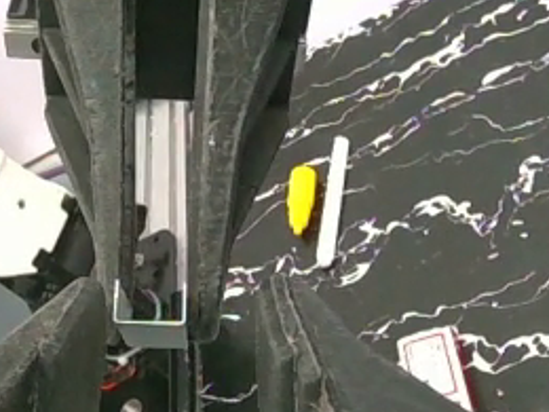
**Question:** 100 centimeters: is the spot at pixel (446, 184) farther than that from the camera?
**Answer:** no

